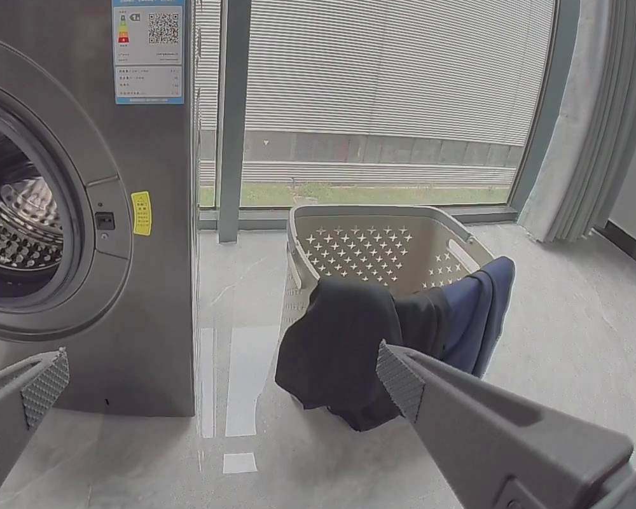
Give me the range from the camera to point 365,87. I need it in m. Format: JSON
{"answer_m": 1.107}
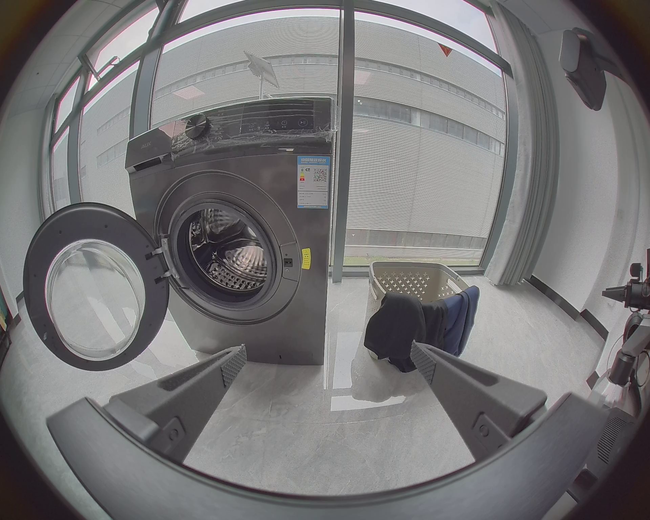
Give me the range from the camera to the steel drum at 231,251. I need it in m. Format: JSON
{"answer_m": 0.592}
